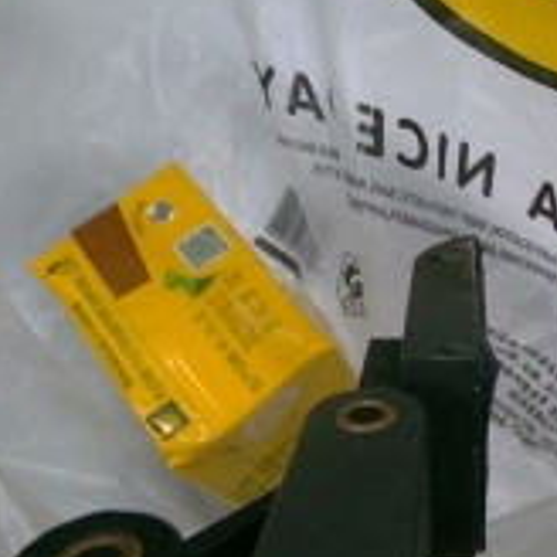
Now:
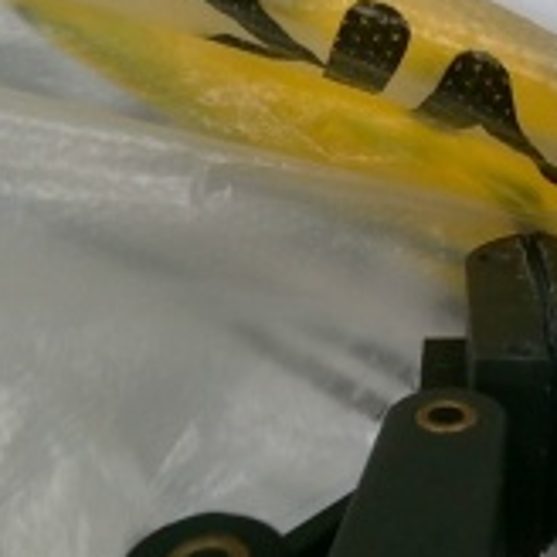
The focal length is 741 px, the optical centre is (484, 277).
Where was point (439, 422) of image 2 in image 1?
on the gripper
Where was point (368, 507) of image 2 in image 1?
on the gripper
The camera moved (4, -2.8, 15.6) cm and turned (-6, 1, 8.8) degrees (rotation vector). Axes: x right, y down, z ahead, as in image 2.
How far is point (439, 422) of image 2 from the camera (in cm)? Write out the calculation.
Same point in image 1: it moves with the camera, so can't triangulate
Depth: about 7.3 cm
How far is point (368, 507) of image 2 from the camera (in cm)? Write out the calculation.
Same point in image 1: it moves with the camera, so can't triangulate
Depth: about 6.0 cm
